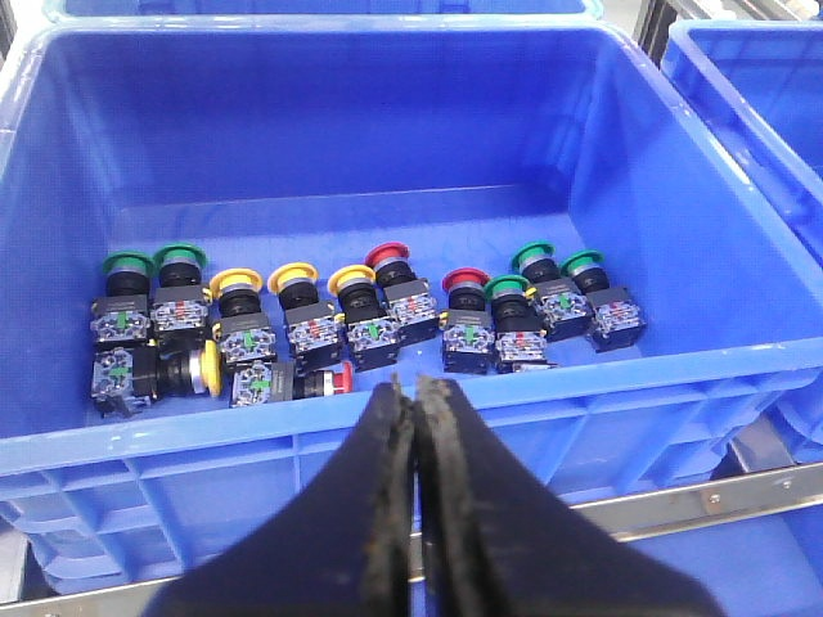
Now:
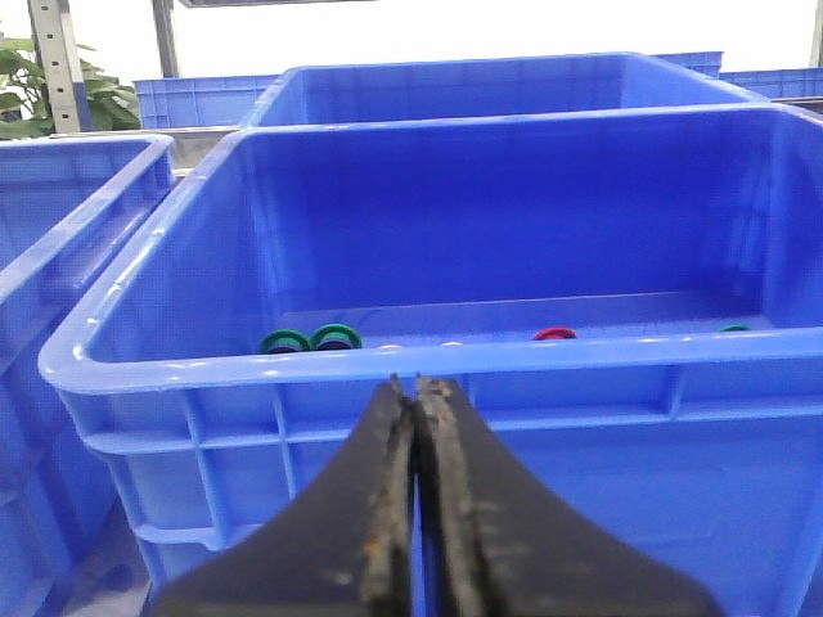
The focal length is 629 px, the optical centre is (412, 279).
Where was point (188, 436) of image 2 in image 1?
[50, 484]
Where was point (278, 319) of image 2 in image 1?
[114, 215]
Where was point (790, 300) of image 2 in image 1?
[589, 209]
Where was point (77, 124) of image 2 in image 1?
out of view
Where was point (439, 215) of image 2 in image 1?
[280, 119]
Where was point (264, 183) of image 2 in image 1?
[80, 85]
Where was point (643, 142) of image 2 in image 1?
[482, 56]
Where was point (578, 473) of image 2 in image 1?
hidden
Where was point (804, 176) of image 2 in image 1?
[615, 107]
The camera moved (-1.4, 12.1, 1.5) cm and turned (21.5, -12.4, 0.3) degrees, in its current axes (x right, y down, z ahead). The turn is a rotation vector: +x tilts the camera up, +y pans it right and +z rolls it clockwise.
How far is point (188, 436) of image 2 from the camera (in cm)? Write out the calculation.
Same point in image 1: (50, 484)
Lens distortion: small
With the camera's turn undone = (50, 484) rotated by (-21.5, 12.4, -0.3) degrees = (161, 758)
Parallax in y = 758 − 436 = 322 px
Pixels from centre = 758 − 279 = 479 px
Depth = (focal length × move down − pixels from centre × move ahead) / parallax = (629 × 12.1 − 479 × 1.5) / 322 = (7610.9 − 718.5) / 322 = 6892.4 / 322 = 21.4 cm
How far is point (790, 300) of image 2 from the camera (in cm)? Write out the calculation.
Same point in image 1: (589, 209)
Lens distortion: small
With the camera's turn undone = (589, 209) rotated by (-21.5, 12.4, -0.3) degrees = (758, 454)
Parallax in y = 454 − 300 = 154 px
Pixels from centre = 454 − 279 = 175 px
Depth = (focal length × move down − pixels from centre × move ahead) / parallax = (629 × 12.1 − 175 × 1.5) / 154 = (7610.9 − 262.5) / 154 = 7348.4 / 154 = 47.7 cm
